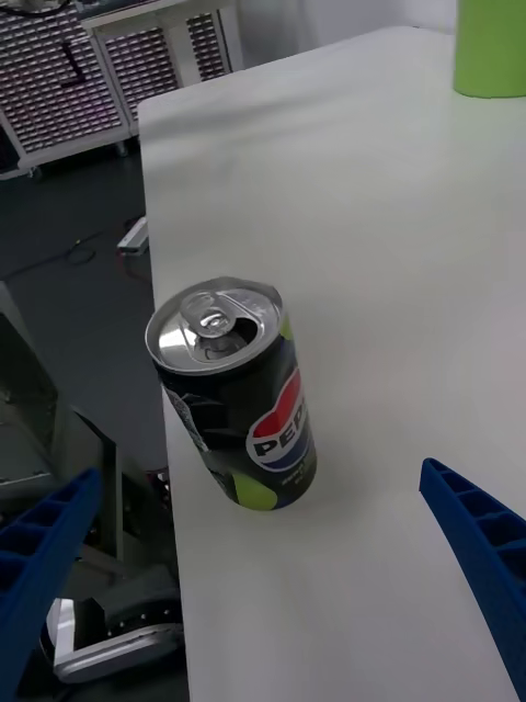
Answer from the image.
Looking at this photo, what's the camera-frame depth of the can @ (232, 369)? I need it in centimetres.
14.0 centimetres

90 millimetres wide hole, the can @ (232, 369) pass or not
yes

